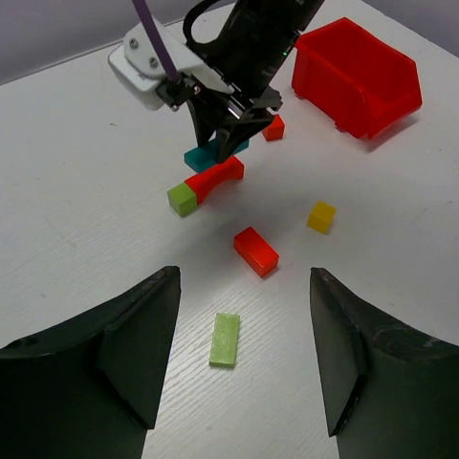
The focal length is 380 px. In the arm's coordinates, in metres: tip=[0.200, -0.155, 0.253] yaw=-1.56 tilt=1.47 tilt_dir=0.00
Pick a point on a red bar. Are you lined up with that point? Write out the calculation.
Red bar: pixel (251, 248)
Where the gripper would land if lowered vertically: (224, 394)
Gap right in the image: about 0.022 m
Gap up in the image: about 0.147 m
Image right, in the arm's axes = (cos(yaw), sin(yaw)) = (cos(-1.56), sin(-1.56)) = (0.011, -1.000)
Image up, in the arm's axes = (-sin(yaw), cos(yaw)) = (1.000, 0.011)
Move = gap right * image right + gap up * image up = 0.022 * (0.011, -1.000) + 0.147 * (1.000, 0.011) = (0.147, -0.020) m
Target = tip + move = (0.200, -0.155) + (0.147, -0.020) = (0.347, -0.175) m
Distance to move = sqrt(0.147^2 + (-0.020)^2) = 0.148 m
Lined up (within 0.02 m)? 0.148 >= 0.02, so no
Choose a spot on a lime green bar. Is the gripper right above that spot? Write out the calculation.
Lime green bar: pixel (227, 322)
Where the gripper would land if lowered vertically: (224, 394)
Gap right in the image: about -0.001 m
Gap up in the image: about 0.066 m
Image right, in the arm's axes = (cos(yaw), sin(yaw)) = (cos(-1.56), sin(-1.56)) = (0.011, -1.000)
Image up, in the arm's axes = (-sin(yaw), cos(yaw)) = (1.000, 0.011)
Move = gap right * image right + gap up * image up = -0.001 * (0.011, -1.000) + 0.066 * (1.000, 0.011) = (0.066, 0.002) m
Target = tip + move = (0.200, -0.155) + (0.066, 0.002) = (0.266, -0.153) m
Distance to move = sqrt(0.066^2 + 0.002^2) = 0.066 m
Lined up (within 0.02 m)? 0.066 >= 0.02, so no
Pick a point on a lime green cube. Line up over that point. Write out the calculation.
Lime green cube: pixel (182, 198)
Where the gripper would land if lowered vertically: (224, 394)
Gap right in the image: about -0.061 m
Gap up in the image: about 0.209 m
Image right, in the arm's axes = (cos(yaw), sin(yaw)) = (cos(-1.56), sin(-1.56)) = (0.011, -1.000)
Image up, in the arm's axes = (-sin(yaw), cos(yaw)) = (1.000, 0.011)
Move = gap right * image right + gap up * image up = -0.061 * (0.011, -1.000) + 0.209 * (1.000, 0.011) = (0.208, 0.063) m
Target = tip + move = (0.200, -0.155) + (0.208, 0.063) = (0.408, -0.092) m
Distance to move = sqrt(0.208^2 + 0.063^2) = 0.217 m
Lined up before the move (within 0.02 m)? 0.217 >= 0.02, so no
